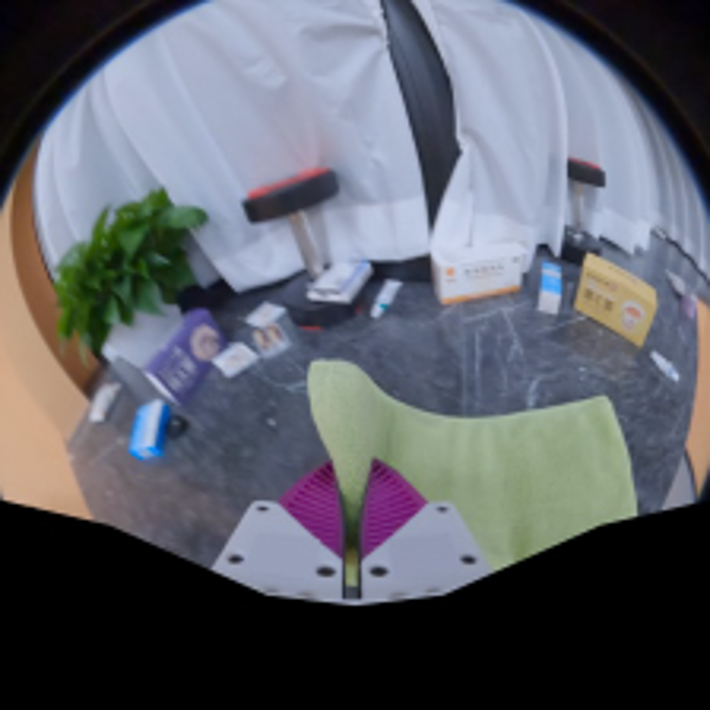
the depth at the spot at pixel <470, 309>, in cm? 45
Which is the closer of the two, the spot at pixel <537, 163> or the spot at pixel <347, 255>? spot at pixel <537, 163>
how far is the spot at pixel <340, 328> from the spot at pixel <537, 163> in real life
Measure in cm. 48
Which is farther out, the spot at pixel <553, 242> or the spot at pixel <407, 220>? spot at pixel <553, 242>
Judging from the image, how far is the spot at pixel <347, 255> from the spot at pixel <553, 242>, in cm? 50
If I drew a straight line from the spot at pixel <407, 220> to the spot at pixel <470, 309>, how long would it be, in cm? 19
